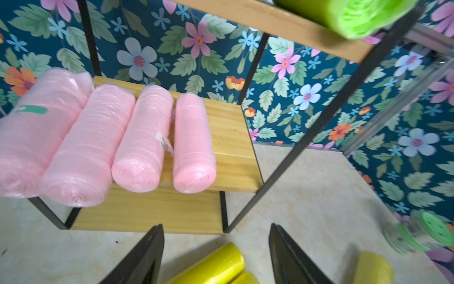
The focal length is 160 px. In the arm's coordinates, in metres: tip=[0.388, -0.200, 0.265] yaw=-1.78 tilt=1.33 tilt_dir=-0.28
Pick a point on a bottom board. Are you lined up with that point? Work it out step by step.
Bottom board: at (147, 211)
Going straight down, the gripper lands: below the picture
Error right in the picture ≈ -0.085 m
Error up in the picture ≈ 0.118 m
Picture right, in the arm's axes = (cos(yaw), sin(yaw)) = (cos(-1.78), sin(-1.78)) = (-0.208, -0.978)
Picture up, in the arm's axes = (-sin(yaw), cos(yaw)) = (0.978, -0.208)
Move = error right * picture right + error up * picture up = -0.085 * (-0.208, -0.978) + 0.118 * (0.978, -0.208) = (0.133, 0.059) m
Goal = tip + move = (0.388, -0.200) + (0.133, 0.059) = (0.521, -0.141) m
Length of the move = sqrt(0.133^2 + 0.059^2) = 0.145 m
Lined up (within 0.02 m)? 0.145 >= 0.02, so no
